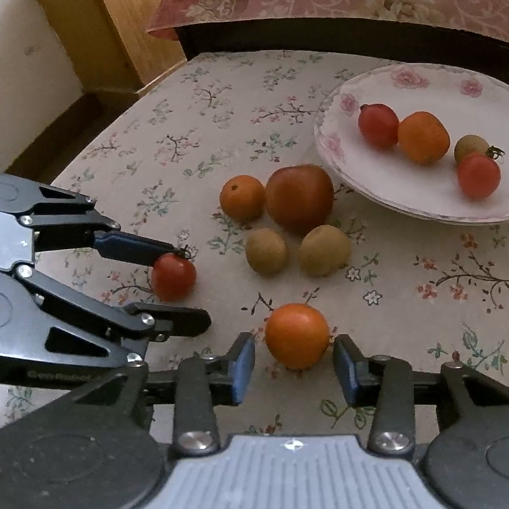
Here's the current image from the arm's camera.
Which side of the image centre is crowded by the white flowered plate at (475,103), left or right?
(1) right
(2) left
1
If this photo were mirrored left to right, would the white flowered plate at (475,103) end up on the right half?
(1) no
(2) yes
1
